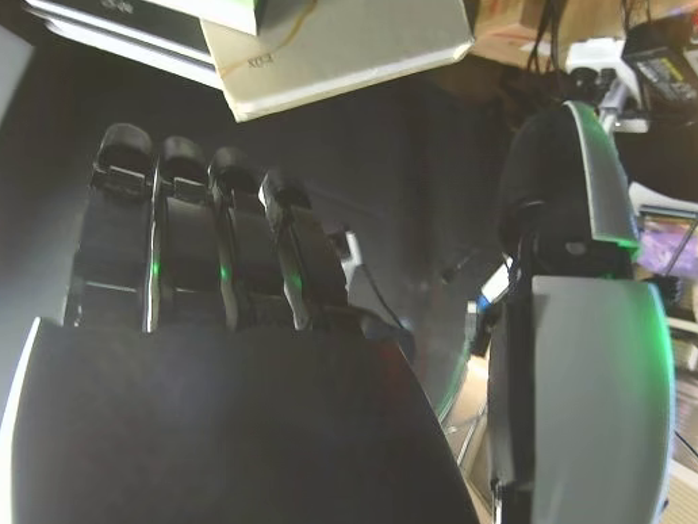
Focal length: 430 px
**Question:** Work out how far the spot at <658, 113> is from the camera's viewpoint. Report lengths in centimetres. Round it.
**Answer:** ~64 cm

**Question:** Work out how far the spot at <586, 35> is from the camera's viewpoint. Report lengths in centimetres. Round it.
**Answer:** ~59 cm

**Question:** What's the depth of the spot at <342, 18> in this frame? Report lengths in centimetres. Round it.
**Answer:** ~27 cm

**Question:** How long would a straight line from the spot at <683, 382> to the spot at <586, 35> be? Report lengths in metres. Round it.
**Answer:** ~1.70 m

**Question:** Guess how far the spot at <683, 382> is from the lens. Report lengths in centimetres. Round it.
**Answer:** ~168 cm

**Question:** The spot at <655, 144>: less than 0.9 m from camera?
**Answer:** yes

